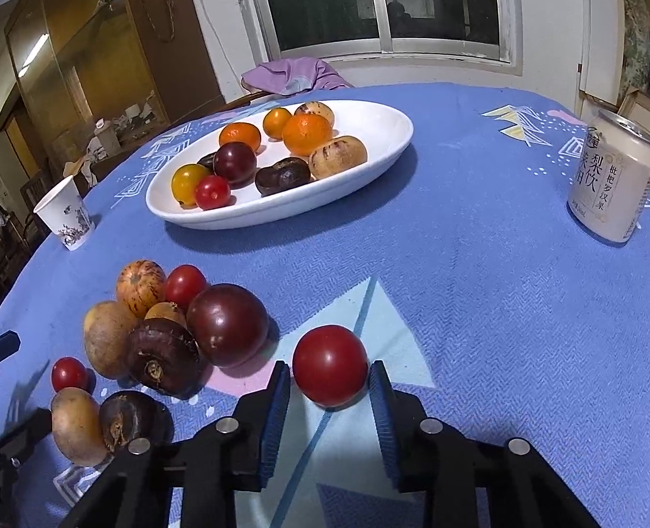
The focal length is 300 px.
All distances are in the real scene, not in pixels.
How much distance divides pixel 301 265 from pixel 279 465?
115 mm

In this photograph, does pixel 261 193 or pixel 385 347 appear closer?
pixel 385 347

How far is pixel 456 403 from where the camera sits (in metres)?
0.108

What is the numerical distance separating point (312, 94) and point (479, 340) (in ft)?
1.605

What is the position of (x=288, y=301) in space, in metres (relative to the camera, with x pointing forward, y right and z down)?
(0.165, -0.020, 0.021)

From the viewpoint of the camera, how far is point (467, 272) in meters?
0.157

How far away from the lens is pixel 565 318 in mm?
122

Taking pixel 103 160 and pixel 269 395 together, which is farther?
pixel 103 160

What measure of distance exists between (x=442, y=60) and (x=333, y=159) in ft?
4.005

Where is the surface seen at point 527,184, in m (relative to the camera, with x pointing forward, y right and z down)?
(0.210, 0.175, -0.074)

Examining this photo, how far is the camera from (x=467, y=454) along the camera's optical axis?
58 mm

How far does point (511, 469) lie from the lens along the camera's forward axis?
49 millimetres

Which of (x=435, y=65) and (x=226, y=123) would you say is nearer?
(x=226, y=123)

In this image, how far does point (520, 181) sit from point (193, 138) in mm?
500

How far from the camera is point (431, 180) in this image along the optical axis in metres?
0.228

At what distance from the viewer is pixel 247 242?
211 mm

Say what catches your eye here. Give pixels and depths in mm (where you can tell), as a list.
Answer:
- drink can [611,177]
- paper cup [64,218]
- red tomato [329,364]: 105 mm
- white oval plate [377,162]: 185 mm

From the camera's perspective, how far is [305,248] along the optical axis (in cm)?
19.3
